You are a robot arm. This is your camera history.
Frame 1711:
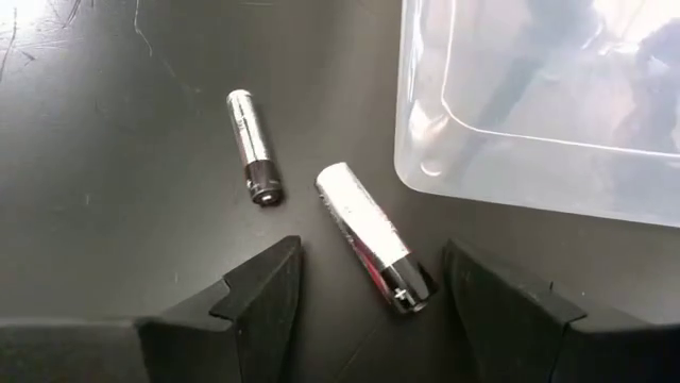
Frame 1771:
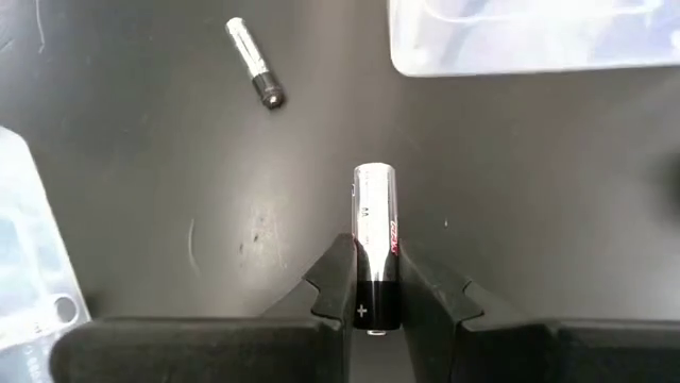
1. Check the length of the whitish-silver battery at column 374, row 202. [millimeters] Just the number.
42
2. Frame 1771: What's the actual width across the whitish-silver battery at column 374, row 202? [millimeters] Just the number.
11
